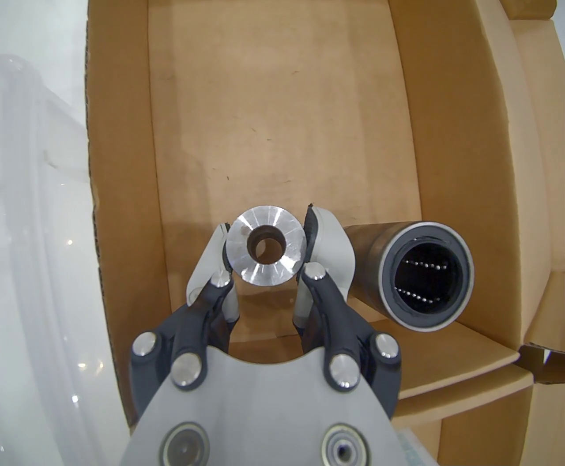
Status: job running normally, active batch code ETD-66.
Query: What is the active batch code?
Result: ETD-66
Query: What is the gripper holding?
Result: It is holding a round silver metal part with a hole in its center.
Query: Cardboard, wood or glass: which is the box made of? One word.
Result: Cardboard
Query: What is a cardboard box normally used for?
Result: It is normally used for storing or shipping items.
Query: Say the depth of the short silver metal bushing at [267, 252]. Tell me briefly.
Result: Roughly 0.155 meters.
